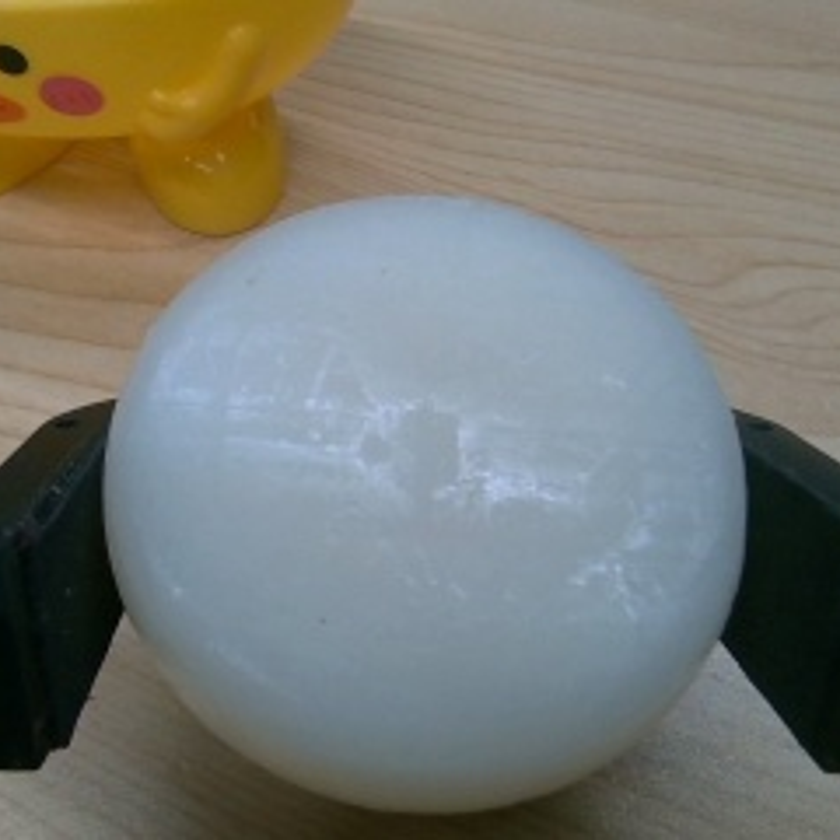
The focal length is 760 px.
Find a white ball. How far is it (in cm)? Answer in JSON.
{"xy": [428, 491], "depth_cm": 6.7}
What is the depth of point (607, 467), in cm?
6.8
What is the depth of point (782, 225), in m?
0.157
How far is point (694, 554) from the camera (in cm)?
6.8
